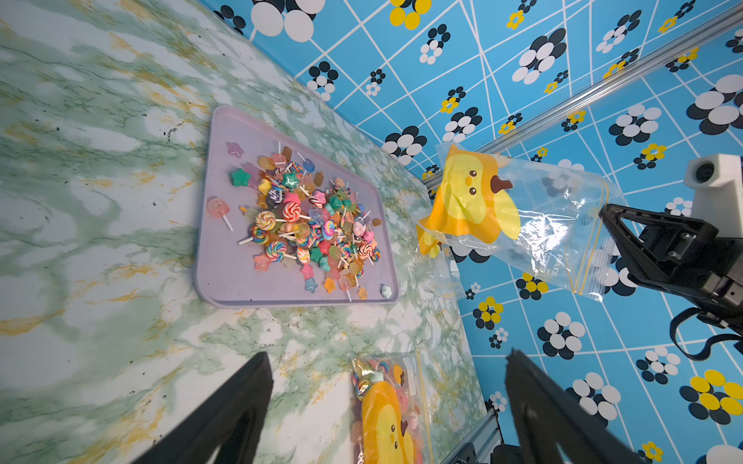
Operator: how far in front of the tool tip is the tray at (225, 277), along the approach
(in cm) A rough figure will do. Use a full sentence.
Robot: Moving straight along its axis, the tool tip reaches the level of the tray at (225, 277) after 17 cm.
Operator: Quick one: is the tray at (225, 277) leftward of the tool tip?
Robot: Yep.
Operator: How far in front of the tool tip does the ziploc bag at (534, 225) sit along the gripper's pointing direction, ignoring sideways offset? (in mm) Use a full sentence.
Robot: The remaining forward travel before the fingers are even with the ziploc bag at (534, 225) is 193 mm.
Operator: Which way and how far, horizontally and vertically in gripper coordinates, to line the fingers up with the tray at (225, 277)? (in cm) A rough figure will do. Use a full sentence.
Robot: The alignment correction needed for the tray at (225, 277) in the end effector's frame is 18 cm to the left and 10 cm down.
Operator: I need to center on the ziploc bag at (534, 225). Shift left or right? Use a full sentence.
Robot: In the photo, the ziploc bag at (534, 225) is found to the right of the gripper.
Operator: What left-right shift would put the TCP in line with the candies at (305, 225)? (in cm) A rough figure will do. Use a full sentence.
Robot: In the left-right direction, the candies at (305, 225) is displaced from the claw by 11 cm to the left.
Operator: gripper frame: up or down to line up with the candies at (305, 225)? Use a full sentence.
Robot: For pointing at the candies at (305, 225), the required vertical shift in the tool frame is down.
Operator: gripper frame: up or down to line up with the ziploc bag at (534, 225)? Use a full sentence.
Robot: To aim directly at the ziploc bag at (534, 225), the end effector must shift, in its own frame, down.
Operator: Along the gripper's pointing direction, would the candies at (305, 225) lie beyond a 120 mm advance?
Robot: Yep.
